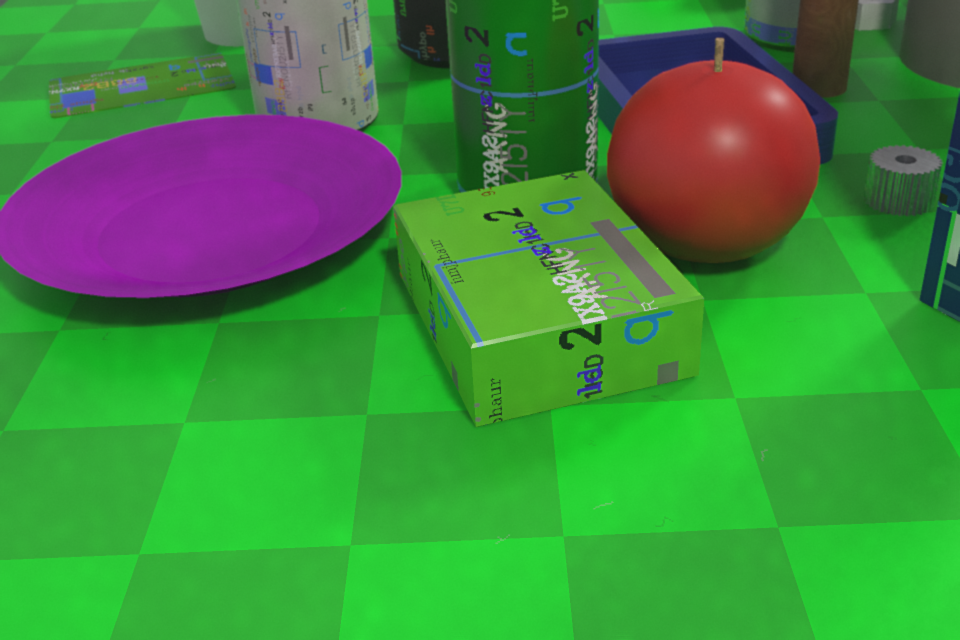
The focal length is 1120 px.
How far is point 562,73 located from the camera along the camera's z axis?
1.239 feet

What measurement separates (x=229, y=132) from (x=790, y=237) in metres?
0.23

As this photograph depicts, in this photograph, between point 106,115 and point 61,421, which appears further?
point 106,115

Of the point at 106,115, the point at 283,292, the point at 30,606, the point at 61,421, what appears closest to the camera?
the point at 30,606

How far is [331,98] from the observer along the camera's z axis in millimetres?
460

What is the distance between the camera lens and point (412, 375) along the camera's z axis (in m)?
0.33

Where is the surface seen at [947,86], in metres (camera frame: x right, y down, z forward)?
(0.207, -0.103, 0.495)

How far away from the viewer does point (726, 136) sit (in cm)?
33.5

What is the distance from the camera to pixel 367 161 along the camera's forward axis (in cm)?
42.2

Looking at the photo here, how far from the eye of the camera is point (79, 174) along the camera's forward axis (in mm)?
427

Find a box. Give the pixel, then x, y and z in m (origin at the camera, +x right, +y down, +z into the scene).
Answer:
(545, 296), at (0.018, -0.007, 0.311)

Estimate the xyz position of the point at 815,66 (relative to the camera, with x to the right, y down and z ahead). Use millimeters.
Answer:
(146, -110, 484)

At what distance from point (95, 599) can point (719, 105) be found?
0.729 ft

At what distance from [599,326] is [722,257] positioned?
0.08 m

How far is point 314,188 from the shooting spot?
0.43 meters

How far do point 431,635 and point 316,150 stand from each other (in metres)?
0.24

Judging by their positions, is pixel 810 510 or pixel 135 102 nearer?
pixel 810 510

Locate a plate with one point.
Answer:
(198, 206)

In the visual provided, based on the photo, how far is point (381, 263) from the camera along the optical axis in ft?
1.27
